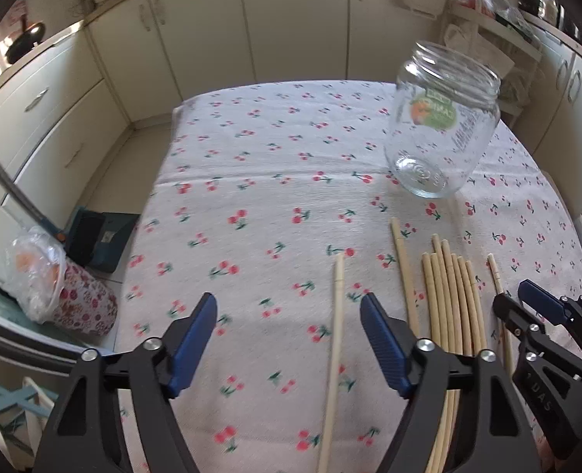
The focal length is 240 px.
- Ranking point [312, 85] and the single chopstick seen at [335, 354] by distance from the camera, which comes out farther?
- point [312, 85]
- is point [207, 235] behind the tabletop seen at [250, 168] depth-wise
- no
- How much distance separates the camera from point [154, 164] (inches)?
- 34.5 in
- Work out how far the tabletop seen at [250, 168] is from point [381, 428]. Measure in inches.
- 8.8 in
